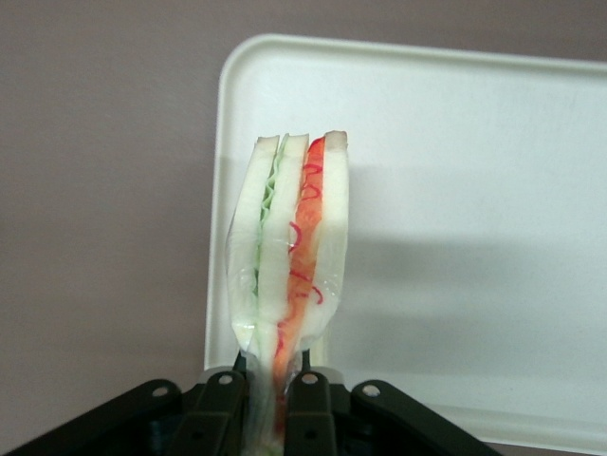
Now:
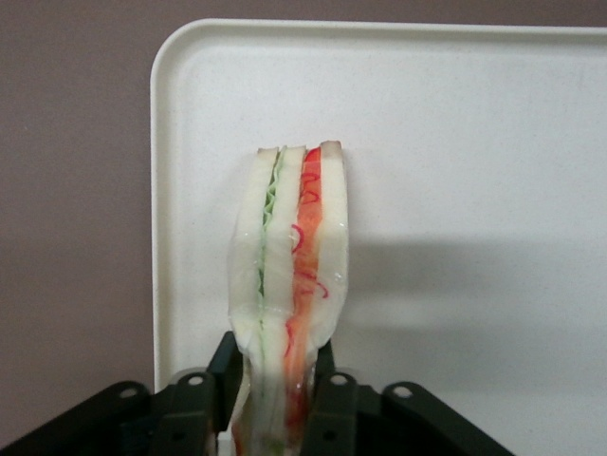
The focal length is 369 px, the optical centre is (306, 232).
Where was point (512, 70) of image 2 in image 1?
[518, 92]
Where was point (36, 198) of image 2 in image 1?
[115, 174]
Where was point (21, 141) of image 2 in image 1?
[106, 126]
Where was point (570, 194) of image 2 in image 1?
[558, 197]
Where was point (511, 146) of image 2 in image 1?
[513, 155]
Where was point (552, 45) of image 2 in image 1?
[552, 73]
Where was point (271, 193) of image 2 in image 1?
moved
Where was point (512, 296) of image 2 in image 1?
[504, 278]
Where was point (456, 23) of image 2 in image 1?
[475, 50]
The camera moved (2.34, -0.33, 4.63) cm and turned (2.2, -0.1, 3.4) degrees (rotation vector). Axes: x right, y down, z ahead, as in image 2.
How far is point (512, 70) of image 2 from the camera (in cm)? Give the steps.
In image 1: (518, 92)
Lens distortion: small
With the camera's turn undone = (518, 92) rotated by (-2.2, 0.1, -3.4) degrees = (508, 96)
Disparity in y = 96 - 70 = 26 px
Pixels from centre = 96 - 232 = -136 px
Depth = (focal length * move down - pixels from centre * move ahead) / disparity = (369 * (-0.33) - (-136) * 4.63) / 26 = (-121.77 - (-629.68)) / 26 = 507.91 / 26 = 19.5 cm
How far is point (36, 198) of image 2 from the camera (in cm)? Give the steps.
In image 1: (115, 174)
Lens distortion: small
With the camera's turn undone = (115, 174) rotated by (-2.2, 0.1, -3.4) degrees = (114, 200)
Disparity in x = 114 - 36 = 78 px
Pixels from centre = 114 - 306 = -192 px
Depth = (focal length * move right - pixels from centre * move ahead) / disparity = (369 * 2.34 - (-192) * 4.63) / 78 = (863.46 - (-888.96)) / 78 = 1752.42 / 78 = 22.5 cm
